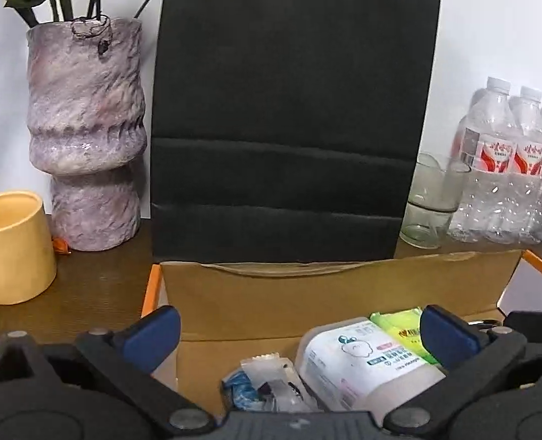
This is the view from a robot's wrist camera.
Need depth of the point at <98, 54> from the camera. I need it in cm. 29.0
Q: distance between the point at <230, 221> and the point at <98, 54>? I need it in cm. 20.3
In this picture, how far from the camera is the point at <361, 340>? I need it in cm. 22.5
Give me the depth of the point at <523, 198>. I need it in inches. 17.5
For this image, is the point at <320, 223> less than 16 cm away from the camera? Nope
